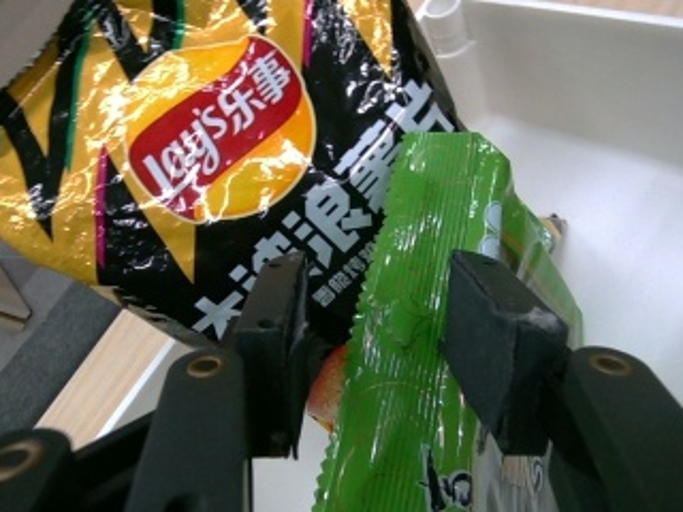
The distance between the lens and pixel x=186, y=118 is 13.5 cm.
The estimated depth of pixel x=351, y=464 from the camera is 8.7 cm.
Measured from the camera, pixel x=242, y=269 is 14.3 cm away.
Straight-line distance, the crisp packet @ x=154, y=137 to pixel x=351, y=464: 10.4 cm.
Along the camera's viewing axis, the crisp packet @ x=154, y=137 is 13.4 cm out.
